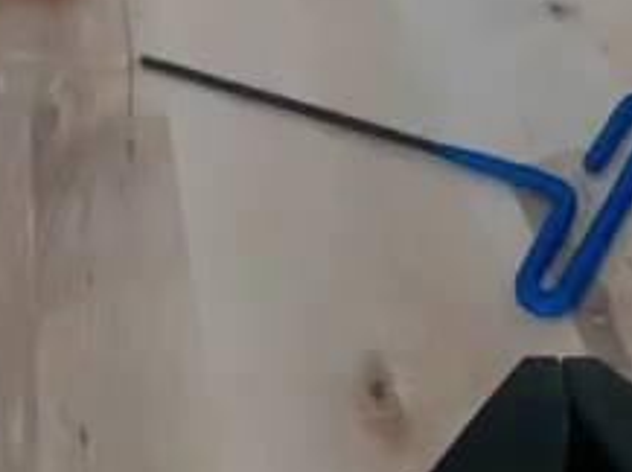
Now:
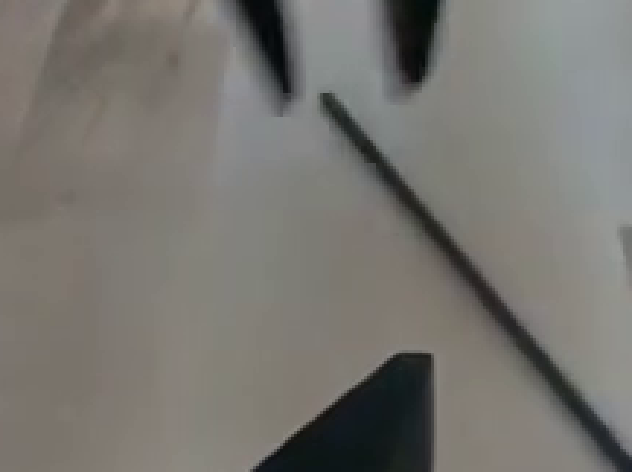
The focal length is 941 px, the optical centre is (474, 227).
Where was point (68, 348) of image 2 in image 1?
[129, 387]
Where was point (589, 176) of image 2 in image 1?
[471, 139]
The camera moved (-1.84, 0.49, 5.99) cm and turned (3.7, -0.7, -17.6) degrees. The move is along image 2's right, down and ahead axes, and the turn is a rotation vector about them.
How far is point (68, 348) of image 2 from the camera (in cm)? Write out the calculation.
In image 1: (129, 387)
Lens distortion: small
Without the rotation = (129, 387) rotated by (-3.7, 0.7, 17.6) degrees = (97, 337)
Parallax in x = 97 - 68 = 29 px
Pixels from centre = 97 - 474 = -377 px
Depth = (focal length * move right - pixels from centre * move ahead) / parallax = (941 * (-1.84) - (-377) * 5.99) / 29 = (-1731.44 - (-2258.23)) / 29 = 526.79 / 29 = 18.2 cm
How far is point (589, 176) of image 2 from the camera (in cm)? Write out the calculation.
In image 1: (471, 139)
Lens distortion: small
Without the rotation = (471, 139) rotated by (-3.7, 0.7, 17.6) degrees = (500, 204)
Parallax in x = 500 - 589 = -89 px
Pixels from centre = 500 - 474 = 26 px
Depth = (focal length * move right - pixels from centre * move ahead) / parallax = (941 * (-1.84) - 26 * 5.99) / (-89) = (-1731.44 - 155.74) / (-89) = -1887.18 / (-89) = 21.2 cm
